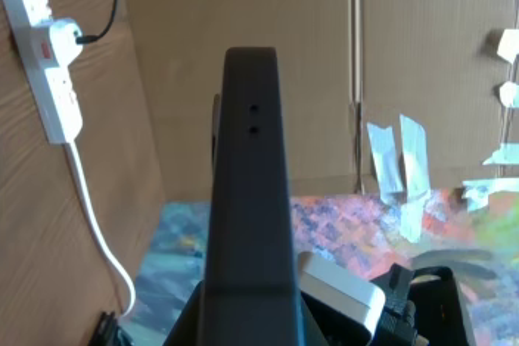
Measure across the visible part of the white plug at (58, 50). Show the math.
Real size ≈ 6.5 cm
Edge pixels: (24, 62), (79, 44)
Apparent size = √((79 - 24)² + (62 - 44)²) = 58 px
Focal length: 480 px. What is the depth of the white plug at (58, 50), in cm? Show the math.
Distance from the camera = focal length × real size / apparent size = 480 × 6.5 / 58 = 53.8 cm
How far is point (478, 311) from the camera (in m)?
1.232
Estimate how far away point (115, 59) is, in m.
0.850
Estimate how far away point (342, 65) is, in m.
0.972
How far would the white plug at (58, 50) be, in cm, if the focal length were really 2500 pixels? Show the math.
Distance from the camera = focal length × real size / apparent size = 2500 × 6.5 / 58 = 280.2 cm
